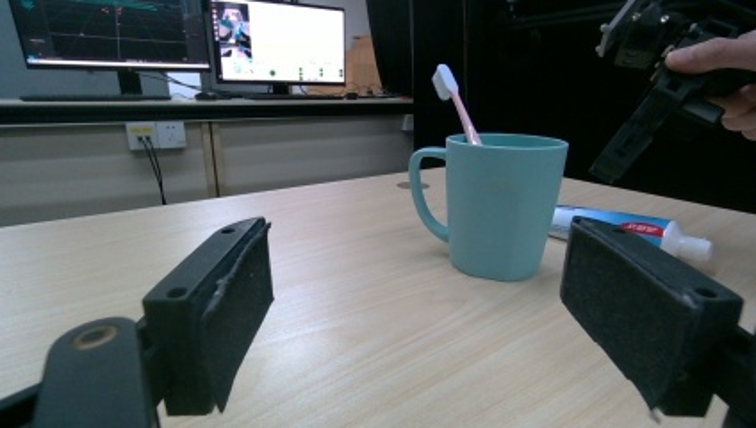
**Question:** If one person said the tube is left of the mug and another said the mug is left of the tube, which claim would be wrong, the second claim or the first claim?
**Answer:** The first claim.

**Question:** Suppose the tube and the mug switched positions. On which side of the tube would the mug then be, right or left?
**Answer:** Right.

